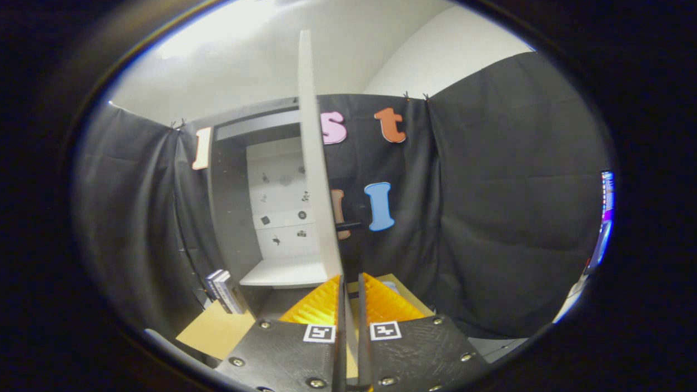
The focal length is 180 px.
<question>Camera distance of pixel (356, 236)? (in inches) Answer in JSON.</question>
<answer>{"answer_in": 38.9}</answer>
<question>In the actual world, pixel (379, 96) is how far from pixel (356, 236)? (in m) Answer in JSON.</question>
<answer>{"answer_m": 1.046}</answer>
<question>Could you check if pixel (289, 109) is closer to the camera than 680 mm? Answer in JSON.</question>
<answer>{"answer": true}</answer>
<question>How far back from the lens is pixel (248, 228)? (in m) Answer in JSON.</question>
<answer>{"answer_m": 0.691}</answer>
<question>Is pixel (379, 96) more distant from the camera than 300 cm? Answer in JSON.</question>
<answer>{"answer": false}</answer>
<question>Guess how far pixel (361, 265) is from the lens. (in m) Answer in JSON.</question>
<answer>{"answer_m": 0.989}</answer>
